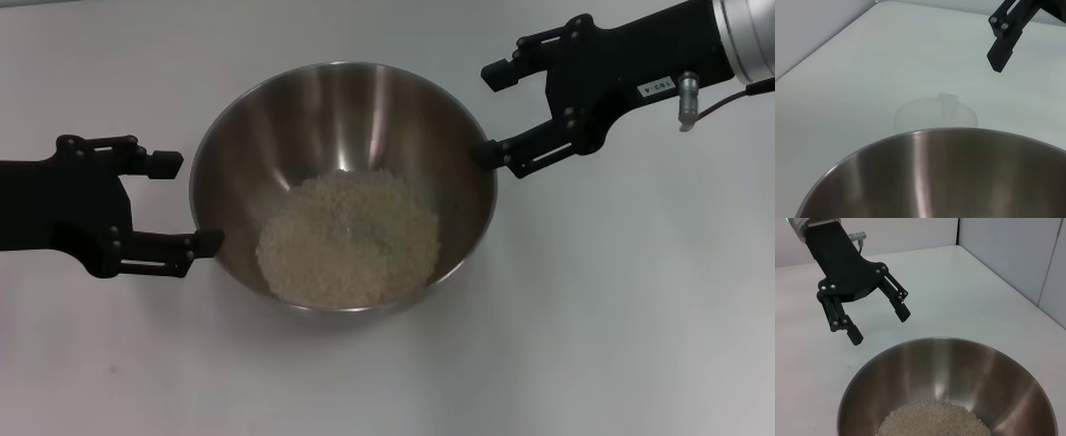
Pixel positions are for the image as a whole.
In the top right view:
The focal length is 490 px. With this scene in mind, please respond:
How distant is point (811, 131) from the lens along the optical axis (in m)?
0.530

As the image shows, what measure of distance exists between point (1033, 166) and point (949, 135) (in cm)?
6.6

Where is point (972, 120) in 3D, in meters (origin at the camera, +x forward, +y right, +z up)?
(0.557, 0.058, -0.013)

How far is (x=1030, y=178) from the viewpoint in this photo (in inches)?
14.74

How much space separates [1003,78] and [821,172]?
282mm

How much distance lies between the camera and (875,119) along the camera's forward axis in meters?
0.554

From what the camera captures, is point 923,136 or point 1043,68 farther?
point 1043,68

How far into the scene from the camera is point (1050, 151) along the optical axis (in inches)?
14.37

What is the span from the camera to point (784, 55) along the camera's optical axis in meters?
0.629

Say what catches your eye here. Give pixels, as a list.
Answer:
- clear plastic grain cup (937,111)

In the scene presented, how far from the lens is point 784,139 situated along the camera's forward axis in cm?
51.7

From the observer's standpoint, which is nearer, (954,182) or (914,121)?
(954,182)

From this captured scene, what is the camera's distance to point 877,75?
2.108ft

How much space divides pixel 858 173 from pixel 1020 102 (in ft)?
0.976

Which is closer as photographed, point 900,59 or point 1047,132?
point 1047,132

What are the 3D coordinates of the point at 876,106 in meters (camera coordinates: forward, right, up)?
(0.577, -0.051, 0.002)

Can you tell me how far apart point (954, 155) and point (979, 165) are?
0.021m

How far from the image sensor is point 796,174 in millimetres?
469
